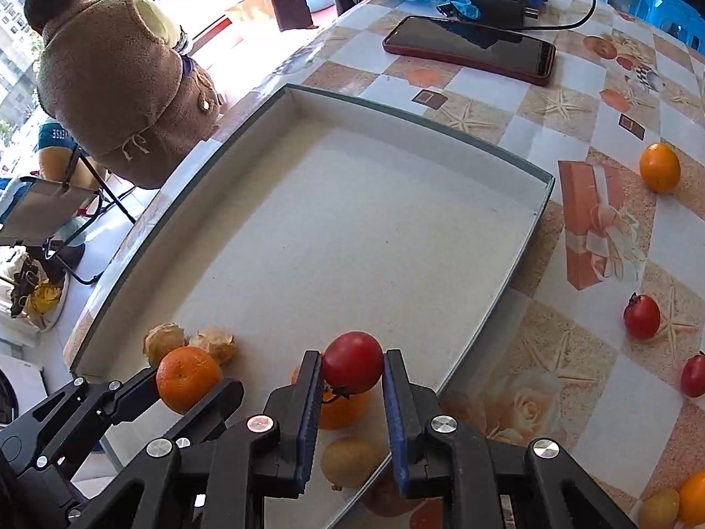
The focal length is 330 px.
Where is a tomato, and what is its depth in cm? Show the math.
Position in the image: (354, 357)
Endpoints: (348, 332), (356, 393)
Size in the image = sqrt((356 - 348)^2 + (393 - 332)^2) = 62 px
Physical size ≈ 2.1 cm
Depth = focal length * physical size / size in the image = 330 * 2.1 / 62 = 11.2 cm
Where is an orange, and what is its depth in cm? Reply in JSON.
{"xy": [188, 372], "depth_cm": 14.5}
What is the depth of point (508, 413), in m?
0.144
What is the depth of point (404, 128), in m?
0.198
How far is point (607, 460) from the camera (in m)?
0.117
